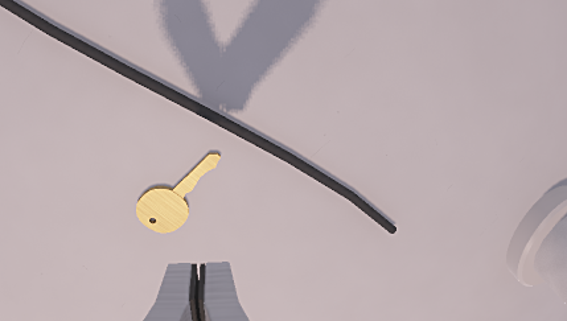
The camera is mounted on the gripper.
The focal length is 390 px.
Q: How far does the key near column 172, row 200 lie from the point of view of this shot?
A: 19.8 cm
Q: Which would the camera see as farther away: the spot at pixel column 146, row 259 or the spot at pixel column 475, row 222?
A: the spot at pixel column 475, row 222
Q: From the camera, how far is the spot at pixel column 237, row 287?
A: 23.8 cm
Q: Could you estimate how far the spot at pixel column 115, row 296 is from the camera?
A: 22.5 cm
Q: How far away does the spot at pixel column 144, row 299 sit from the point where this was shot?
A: 22.9 cm
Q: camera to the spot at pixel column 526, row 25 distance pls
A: 20.1 cm
